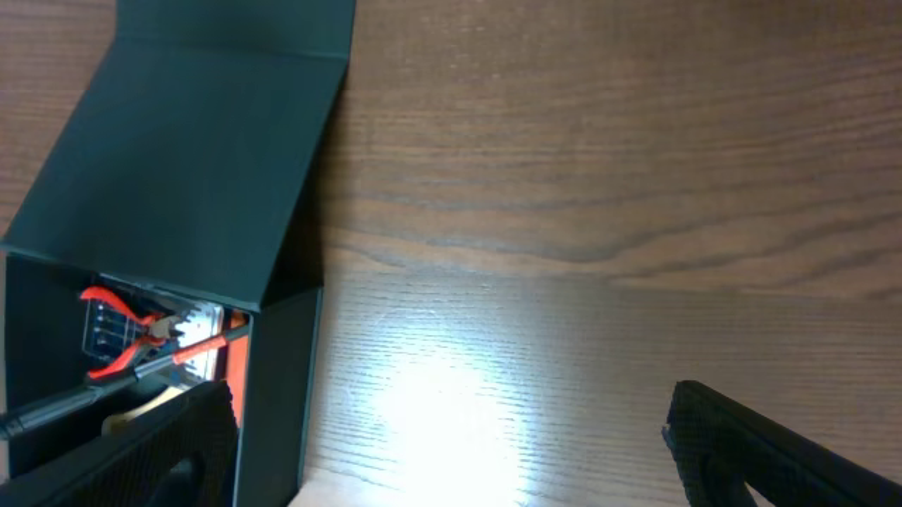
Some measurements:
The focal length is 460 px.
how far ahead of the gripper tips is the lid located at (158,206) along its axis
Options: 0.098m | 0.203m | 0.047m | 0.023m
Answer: 0.203m
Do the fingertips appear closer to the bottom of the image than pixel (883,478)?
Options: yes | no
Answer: no
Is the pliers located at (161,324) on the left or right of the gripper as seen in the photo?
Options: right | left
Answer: left
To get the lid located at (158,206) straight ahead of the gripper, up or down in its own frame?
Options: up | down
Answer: down
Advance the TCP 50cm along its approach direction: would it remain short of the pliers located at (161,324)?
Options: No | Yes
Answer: No
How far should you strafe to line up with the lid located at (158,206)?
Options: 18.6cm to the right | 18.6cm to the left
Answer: 18.6cm to the left
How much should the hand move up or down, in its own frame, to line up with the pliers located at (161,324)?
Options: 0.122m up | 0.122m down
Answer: 0.122m down
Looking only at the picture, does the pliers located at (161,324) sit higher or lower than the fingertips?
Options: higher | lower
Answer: higher
